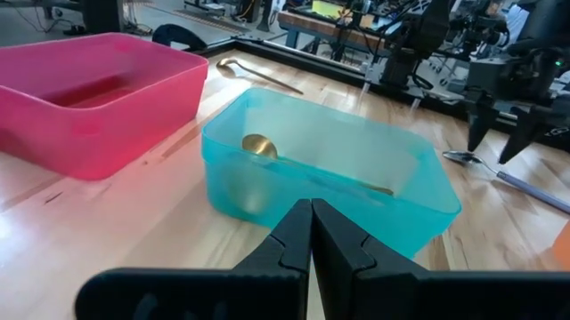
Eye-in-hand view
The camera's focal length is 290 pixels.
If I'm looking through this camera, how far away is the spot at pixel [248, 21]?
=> I'd estimate 528.7 centimeters.
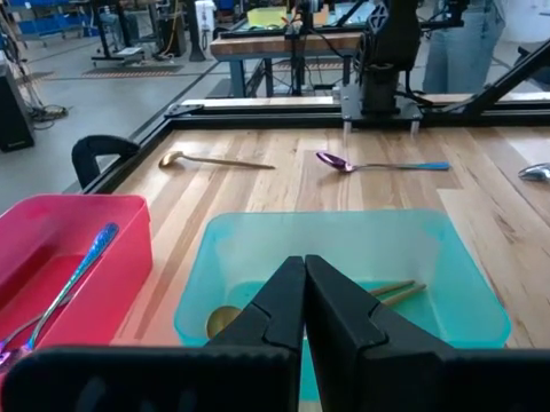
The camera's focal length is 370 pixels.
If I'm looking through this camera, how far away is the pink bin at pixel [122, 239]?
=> I'd estimate 28.9 centimeters.
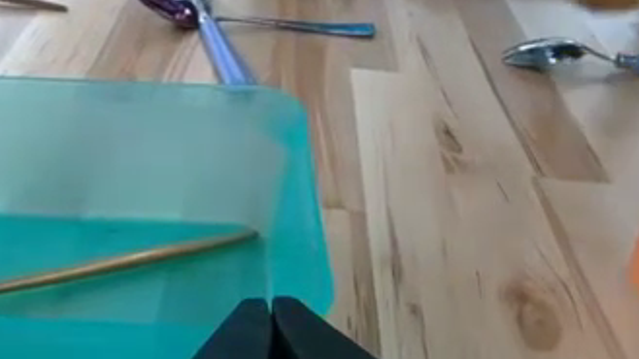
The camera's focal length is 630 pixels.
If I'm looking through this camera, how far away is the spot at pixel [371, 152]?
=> I'd estimate 35.2 centimeters.
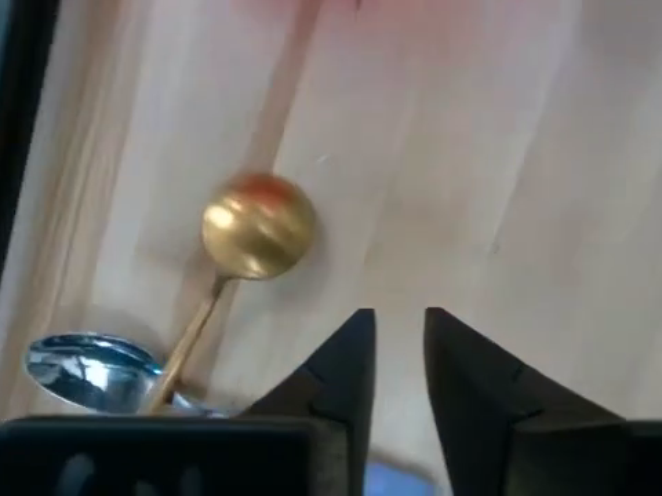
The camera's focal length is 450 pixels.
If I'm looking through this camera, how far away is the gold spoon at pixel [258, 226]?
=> I'd estimate 16.4 centimeters.
